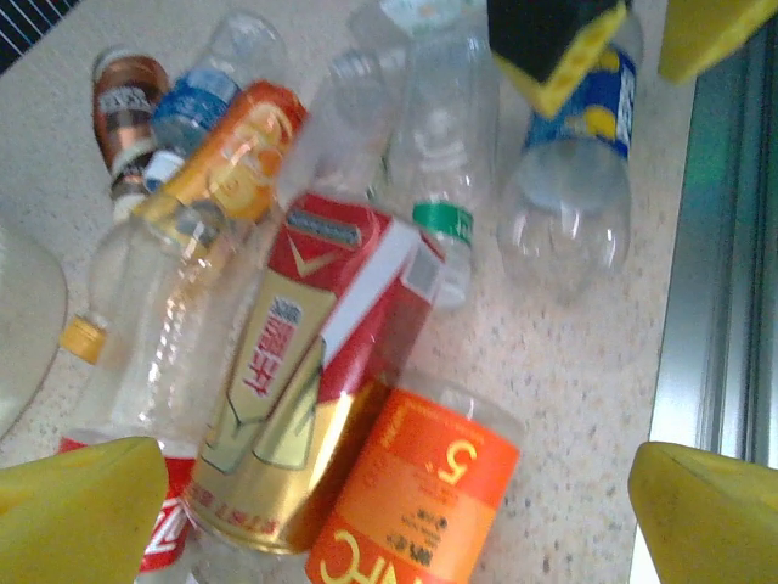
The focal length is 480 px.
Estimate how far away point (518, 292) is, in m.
0.262
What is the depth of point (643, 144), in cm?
29.4
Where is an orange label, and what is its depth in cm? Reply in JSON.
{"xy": [411, 517], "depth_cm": 16.0}
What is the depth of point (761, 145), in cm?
27.5
